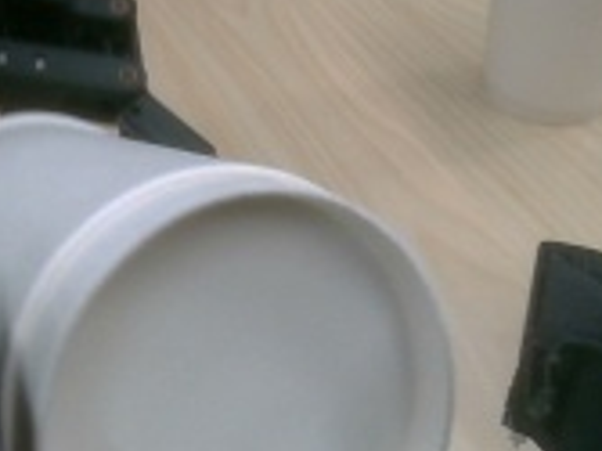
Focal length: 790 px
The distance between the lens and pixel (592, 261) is 0.10m.
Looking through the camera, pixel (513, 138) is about 0.40m away.
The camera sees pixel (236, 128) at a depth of 0.40m.
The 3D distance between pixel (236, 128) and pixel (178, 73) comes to 0.06m.
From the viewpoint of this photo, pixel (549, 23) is 0.37m away.
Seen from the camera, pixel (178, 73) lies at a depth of 0.42m.
